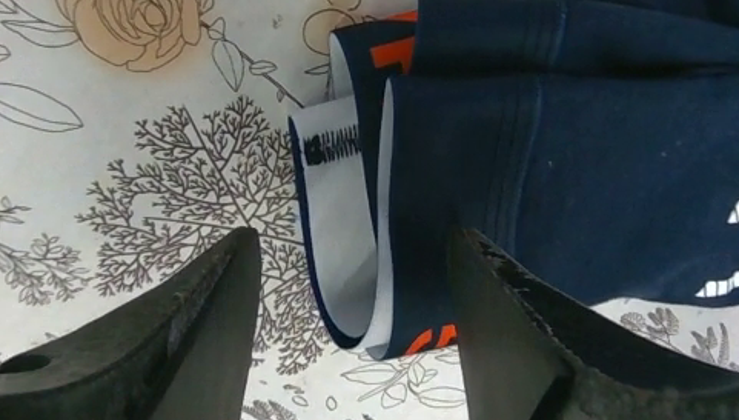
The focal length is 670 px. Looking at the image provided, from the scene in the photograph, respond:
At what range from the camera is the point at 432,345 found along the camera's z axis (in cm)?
16.3

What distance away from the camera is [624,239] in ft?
0.544

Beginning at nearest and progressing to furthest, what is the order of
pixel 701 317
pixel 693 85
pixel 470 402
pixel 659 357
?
1. pixel 659 357
2. pixel 470 402
3. pixel 693 85
4. pixel 701 317

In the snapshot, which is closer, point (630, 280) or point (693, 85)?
point (693, 85)

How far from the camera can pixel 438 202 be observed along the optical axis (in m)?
0.144

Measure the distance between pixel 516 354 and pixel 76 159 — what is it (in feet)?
0.344

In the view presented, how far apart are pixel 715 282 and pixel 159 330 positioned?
6.55 inches

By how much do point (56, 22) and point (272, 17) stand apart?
0.045 meters

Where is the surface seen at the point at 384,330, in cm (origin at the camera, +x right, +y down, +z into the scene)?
(0.3, 2.7, 15.6)

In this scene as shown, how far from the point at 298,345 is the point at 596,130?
10.0 cm

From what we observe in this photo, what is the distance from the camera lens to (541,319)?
0.303 ft

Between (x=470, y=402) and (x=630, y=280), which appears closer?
(x=470, y=402)

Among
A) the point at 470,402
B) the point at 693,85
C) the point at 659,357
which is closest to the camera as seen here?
the point at 659,357

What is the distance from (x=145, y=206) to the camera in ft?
0.508

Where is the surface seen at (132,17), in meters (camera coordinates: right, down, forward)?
(-0.049, -0.040, 0.135)

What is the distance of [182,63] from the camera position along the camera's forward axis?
0.142 meters

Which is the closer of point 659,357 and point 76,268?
point 659,357

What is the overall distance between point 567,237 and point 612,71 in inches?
1.57

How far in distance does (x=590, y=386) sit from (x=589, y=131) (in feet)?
0.295

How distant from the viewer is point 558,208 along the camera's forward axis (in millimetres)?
152

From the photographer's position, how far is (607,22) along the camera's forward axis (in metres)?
0.140

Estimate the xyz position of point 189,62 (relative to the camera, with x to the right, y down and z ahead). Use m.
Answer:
(-0.039, -0.032, 0.143)

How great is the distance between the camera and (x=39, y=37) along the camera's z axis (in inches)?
5.12
